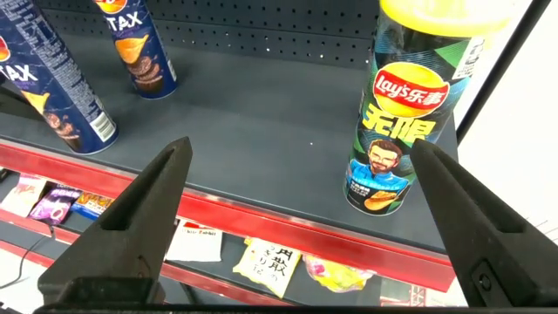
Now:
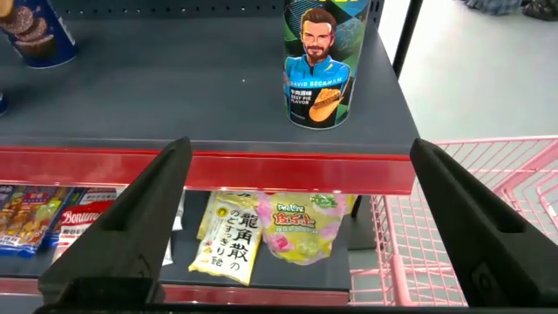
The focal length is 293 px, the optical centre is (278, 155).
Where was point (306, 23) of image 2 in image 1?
[375, 146]
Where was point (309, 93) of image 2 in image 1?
[368, 190]
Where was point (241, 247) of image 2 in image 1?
[282, 261]
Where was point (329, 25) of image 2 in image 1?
[395, 154]
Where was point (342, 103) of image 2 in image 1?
[396, 201]
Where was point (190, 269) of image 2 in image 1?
[234, 270]
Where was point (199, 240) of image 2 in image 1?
[246, 245]
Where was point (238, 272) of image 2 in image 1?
[275, 283]
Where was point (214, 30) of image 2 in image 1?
[292, 76]
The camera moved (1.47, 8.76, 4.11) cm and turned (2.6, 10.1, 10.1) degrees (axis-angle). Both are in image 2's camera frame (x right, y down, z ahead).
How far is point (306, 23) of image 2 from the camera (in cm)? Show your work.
In image 1: (375, 146)
Lens distortion: small
Corrected for the turn = (375, 146) rotated by (-2.6, -10.1, -10.1) degrees = (319, 148)
Shift in y = 148 - 23 = 125 px
Pixels from centre = 148 - 155 = -7 px
Depth = (focal length × move down - pixels from centre × move ahead) / shift = (293 × 8.76 - (-7) × 4.11) / 125 = (2566.68 - (-28.77)) / 125 = 2595.45 / 125 = 20.8 cm
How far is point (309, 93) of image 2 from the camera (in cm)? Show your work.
In image 1: (368, 190)
Lens distortion: small
Corrected for the turn = (368, 190) rotated by (-2.6, -10.1, -10.1) degrees = (320, 191)
Shift in y = 191 - 93 = 98 px
Pixels from centre = 191 - 155 = 36 px
Depth = (focal length × move down - pixels from centre × move ahead) / shift = (293 × 8.76 - 36 × 4.11) / 98 = (2566.68 - 147.96) / 98 = 2418.72 / 98 = 24.7 cm
